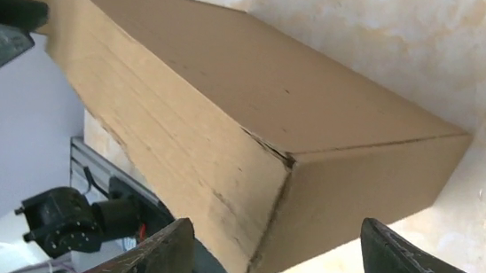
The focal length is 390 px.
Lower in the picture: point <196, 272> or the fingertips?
Point <196, 272>.
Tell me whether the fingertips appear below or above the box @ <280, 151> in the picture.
Below.
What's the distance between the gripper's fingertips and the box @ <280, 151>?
About 1.2 inches.
